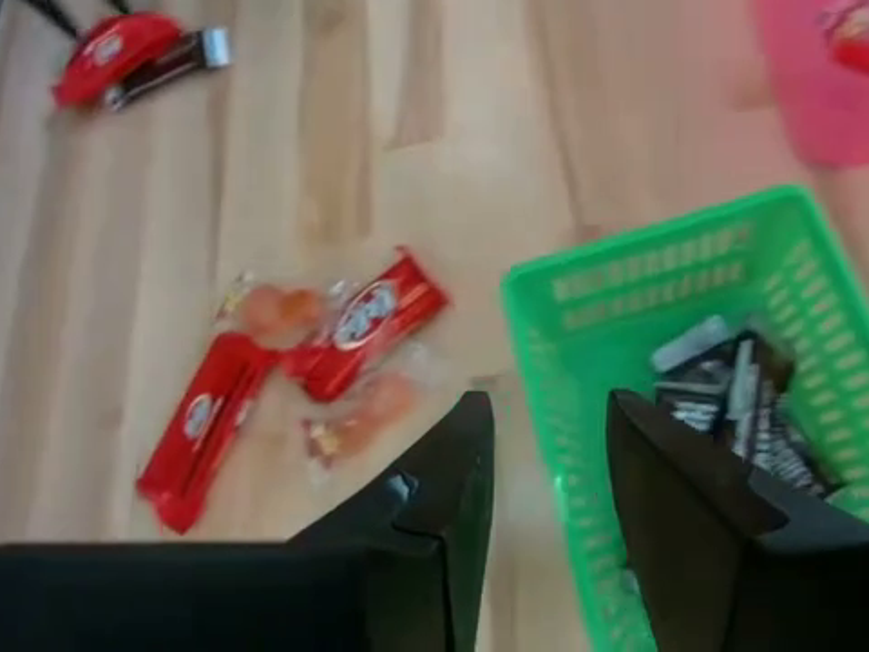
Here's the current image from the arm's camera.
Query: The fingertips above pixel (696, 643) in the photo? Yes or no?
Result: Yes.
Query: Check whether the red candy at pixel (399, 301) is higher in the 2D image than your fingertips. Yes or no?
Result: Yes.
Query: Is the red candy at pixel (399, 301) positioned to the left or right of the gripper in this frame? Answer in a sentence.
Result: Relative to the gripper, the red candy at pixel (399, 301) is on the left.
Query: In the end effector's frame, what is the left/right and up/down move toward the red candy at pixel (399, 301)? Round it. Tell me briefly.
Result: It's 6 cm left and 3 cm down.
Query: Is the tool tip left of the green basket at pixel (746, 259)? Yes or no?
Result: Yes.
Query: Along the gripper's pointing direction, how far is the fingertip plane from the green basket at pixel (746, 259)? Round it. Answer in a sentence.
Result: The fingertips would draw level with the green basket at pixel (746, 259) after a forward move of 13 cm.
